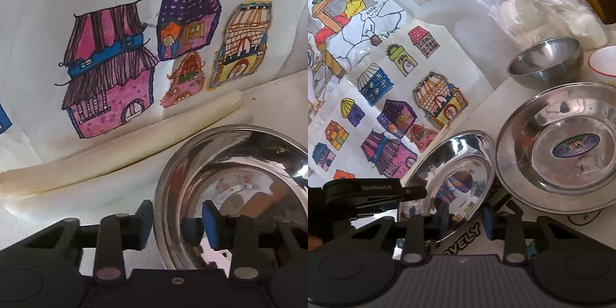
Along the viewing direction, how far away is point 56,275 (m)? Roughly is fine.
0.06 metres

Camera distance of the small plate @ 250,184 (m)? Roughly is fine.
0.17 metres

From this vantage point, how far off is point 59,123 (m)? Roughly is fine.
0.17 metres

Distance between point 260,38 and the small plate @ 250,184 please
Use m. Roughly is fine.
0.16 metres

Straight-line distance, point 57,4 to point 232,285 (m)? Roughly is fine.
0.15 metres

Report the depth value at point 254,5. Use m. Roughly is fine.
0.17 metres

